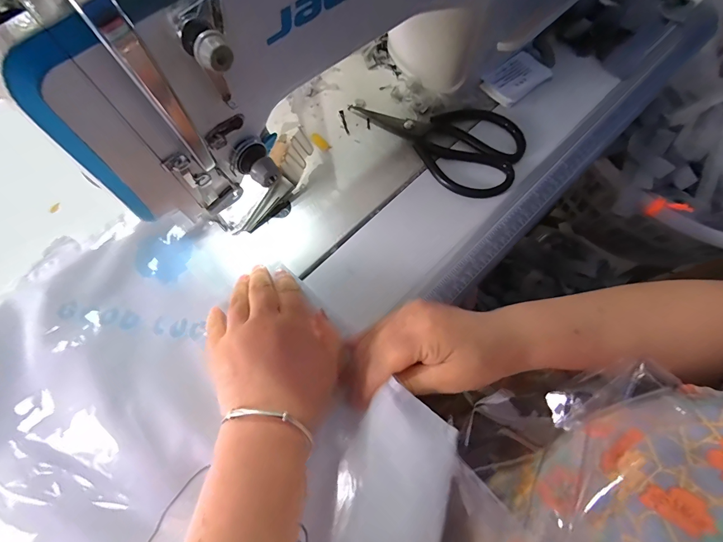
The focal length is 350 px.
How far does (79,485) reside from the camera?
257 mm

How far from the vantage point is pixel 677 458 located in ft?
0.632

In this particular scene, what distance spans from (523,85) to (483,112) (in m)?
0.058

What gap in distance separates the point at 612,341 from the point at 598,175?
0.364 m

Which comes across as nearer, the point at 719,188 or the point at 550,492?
the point at 550,492

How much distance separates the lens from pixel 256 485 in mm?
207

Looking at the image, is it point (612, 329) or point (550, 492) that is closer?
point (550, 492)

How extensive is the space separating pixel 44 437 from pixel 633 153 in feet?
2.337

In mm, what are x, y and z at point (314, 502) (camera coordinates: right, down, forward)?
(-35, 169, 258)

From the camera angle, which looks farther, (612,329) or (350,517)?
(612,329)

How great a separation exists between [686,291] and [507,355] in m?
0.181

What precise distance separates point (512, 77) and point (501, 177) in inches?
5.02

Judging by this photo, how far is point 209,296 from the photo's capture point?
32.3cm

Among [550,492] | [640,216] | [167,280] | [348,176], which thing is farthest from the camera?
[640,216]

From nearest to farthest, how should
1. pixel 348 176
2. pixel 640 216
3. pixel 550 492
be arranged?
1. pixel 550 492
2. pixel 348 176
3. pixel 640 216

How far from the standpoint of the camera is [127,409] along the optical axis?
0.276m

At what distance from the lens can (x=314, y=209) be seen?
359 mm

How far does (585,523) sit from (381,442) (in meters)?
0.126

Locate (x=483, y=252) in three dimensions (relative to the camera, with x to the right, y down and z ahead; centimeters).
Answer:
(11.9, -1.8, 34.6)

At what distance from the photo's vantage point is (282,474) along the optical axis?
8.56 inches

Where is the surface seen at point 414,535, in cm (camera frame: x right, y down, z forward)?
(3.3, 16.5, 22.1)

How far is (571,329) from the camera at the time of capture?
0.274 meters

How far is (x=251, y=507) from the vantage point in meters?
0.199
